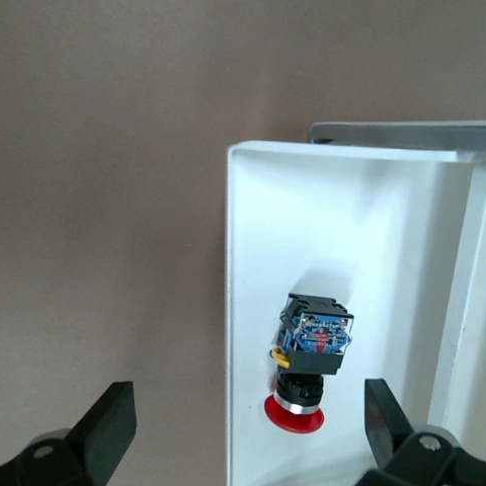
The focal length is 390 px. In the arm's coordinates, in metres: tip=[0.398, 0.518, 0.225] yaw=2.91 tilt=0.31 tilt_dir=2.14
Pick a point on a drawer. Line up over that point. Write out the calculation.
Drawer: pixel (253, 305)
Spot straight below the gripper: (226, 306)
Error right in the picture ≈ 0.016 m
Error up in the picture ≈ -0.002 m
Picture right, in the arm's axes = (cos(yaw), sin(yaw)) = (cos(2.91), sin(2.91)) = (-0.973, 0.230)
Picture up, in the arm's axes = (-sin(yaw), cos(yaw)) = (-0.230, -0.973)
Move = error right × picture right + error up × picture up = 0.016 × (-0.973, 0.230) + (-0.002) × (-0.230, -0.973) = (-0.015, 0.006) m
Goal = tip + move = (0.398, 0.518) + (-0.015, 0.006) = (0.383, 0.524) m
Distance to move = √((-0.015)² + 0.006²) = 0.016 m
Lined up to begin with (within 0.02 m)? 0.016 < 0.02, so yes
